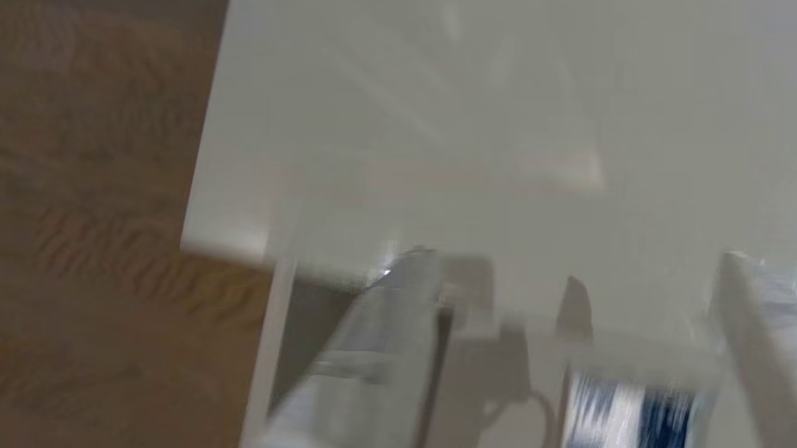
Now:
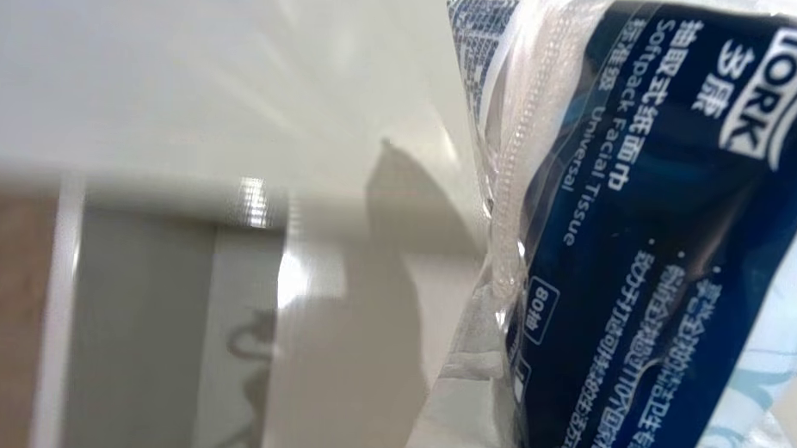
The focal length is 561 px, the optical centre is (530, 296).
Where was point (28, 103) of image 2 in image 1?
[263, 210]
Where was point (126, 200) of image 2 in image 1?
[324, 283]
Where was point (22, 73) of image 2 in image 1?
[262, 182]
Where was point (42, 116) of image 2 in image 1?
[272, 223]
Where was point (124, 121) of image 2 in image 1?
[340, 233]
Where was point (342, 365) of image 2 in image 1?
out of view
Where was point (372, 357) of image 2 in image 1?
out of view
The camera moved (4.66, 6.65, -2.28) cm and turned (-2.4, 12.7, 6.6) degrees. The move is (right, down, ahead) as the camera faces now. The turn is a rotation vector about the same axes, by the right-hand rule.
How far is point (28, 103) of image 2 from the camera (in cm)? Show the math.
In image 1: (263, 210)
Lens distortion: small
Without the rotation = (263, 210) rotated by (2.4, -12.7, -6.6) degrees = (75, 215)
Shift in y = 215 - 103 = 112 px
Pixels from centre = 215 - 296 = -81 px
Depth = (focal length * move down - pixels from centre * move ahead) / shift = (561 * 6.65 - (-81) * (-2.28)) / 112 = (3730.65 - 184.68) / 112 = 3545.97 / 112 = 31.7 cm
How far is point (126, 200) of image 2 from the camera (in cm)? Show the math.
In image 1: (324, 283)
Lens distortion: small
Without the rotation = (324, 283) rotated by (2.4, -12.7, -6.6) degrees = (166, 291)
Shift in y = 291 - 200 = 91 px
Pixels from centre = 291 - 296 = -5 px
Depth = (focal length * move down - pixels from centre * move ahead) / shift = (561 * 6.65 - (-5) * (-2.28)) / 91 = (3730.65 - 11.4) / 91 = 3719.25 / 91 = 40.9 cm
